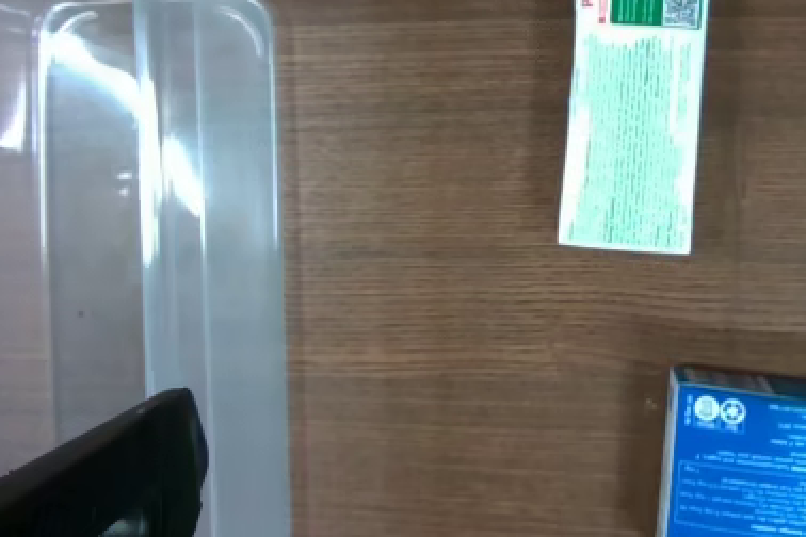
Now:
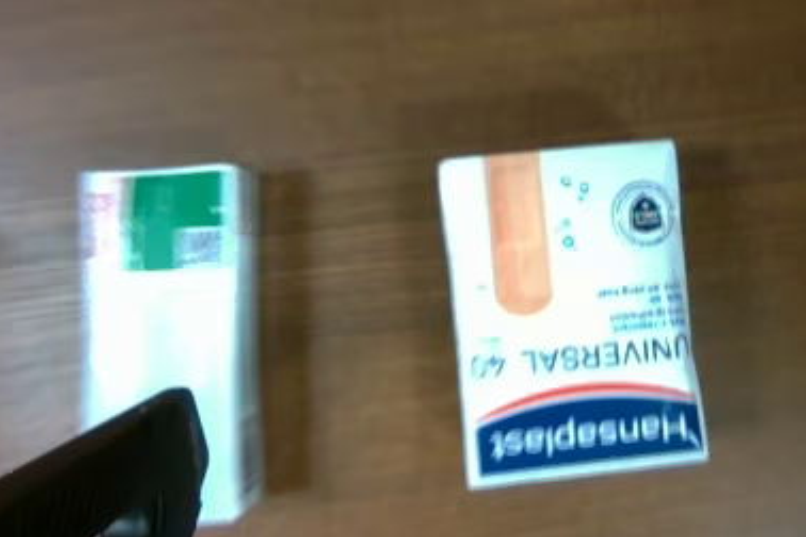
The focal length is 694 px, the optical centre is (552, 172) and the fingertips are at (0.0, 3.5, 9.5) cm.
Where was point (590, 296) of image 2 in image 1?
out of view
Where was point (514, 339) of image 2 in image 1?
out of view
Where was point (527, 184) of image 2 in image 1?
out of view
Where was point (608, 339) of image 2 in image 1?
out of view
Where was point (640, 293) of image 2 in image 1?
out of view
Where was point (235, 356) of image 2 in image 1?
[698, 112]
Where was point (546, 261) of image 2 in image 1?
out of view
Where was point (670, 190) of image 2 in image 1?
out of view
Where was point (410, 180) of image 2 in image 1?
out of view
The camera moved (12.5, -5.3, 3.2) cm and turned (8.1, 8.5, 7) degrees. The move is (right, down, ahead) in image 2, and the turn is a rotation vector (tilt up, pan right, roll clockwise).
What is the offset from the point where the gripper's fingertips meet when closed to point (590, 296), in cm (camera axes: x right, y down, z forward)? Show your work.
In image 1: out of view, so can't triangulate
Estimated depth ≈ 23.2 cm
Right of the camera = (x - centre x) × depth / focal length = (590 - 552) × 23.2 / 694 = 1.3 cm
Down from the camera = (y - centre y) × depth / focal length = (296 - 172) × 23.2 / 694 = 4.1 cm
Offset = (right, down, depth) - fingertips = (1.3, 4.1, 23.2) - (0.0, 3.5, 9.5) = (1.3, 0.6, 13.7) cm
Would closing now pinch that exact spot? no
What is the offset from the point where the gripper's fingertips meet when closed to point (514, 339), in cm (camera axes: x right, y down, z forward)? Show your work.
In image 1: out of view, so can't triangulate
Estimated depth ≈ 23.0 cm
Right of the camera = (x - centre x) × depth / focal length = (514 - 552) × 23.0 / 694 = -1.3 cm
Down from the camera = (y - centre y) × depth / focal length = (339 - 172) × 23.0 / 694 = 5.5 cm
Offset = (right, down, depth) - fingertips = (-1.3, 5.5, 23.0) - (0.0, 3.5, 9.5) = (-1.3, 2.0, 13.5) cm
Would closing now pinch that exact spot? no
